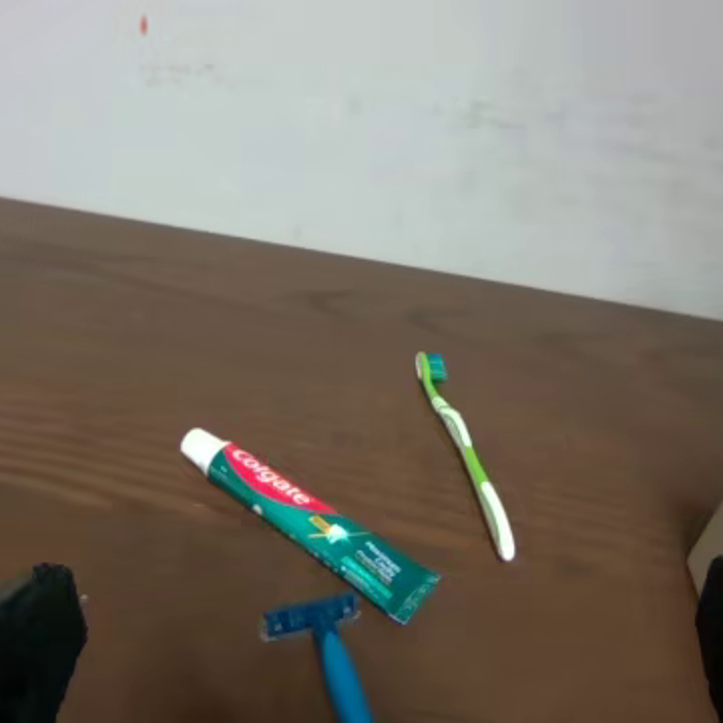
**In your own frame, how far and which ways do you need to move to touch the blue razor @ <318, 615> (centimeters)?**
2.4 cm to the left, 14.9 cm down, 13.3 cm forward.

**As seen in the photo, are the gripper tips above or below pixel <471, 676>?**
Above.

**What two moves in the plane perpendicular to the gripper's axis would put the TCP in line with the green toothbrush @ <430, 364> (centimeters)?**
3.8 cm to the right, 12.9 cm down.

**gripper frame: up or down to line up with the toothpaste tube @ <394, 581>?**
Down.

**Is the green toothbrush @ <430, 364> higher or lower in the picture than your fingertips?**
Higher.

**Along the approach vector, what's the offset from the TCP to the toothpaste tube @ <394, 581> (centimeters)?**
About 14.9 cm.

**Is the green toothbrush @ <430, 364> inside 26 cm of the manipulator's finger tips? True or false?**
False.

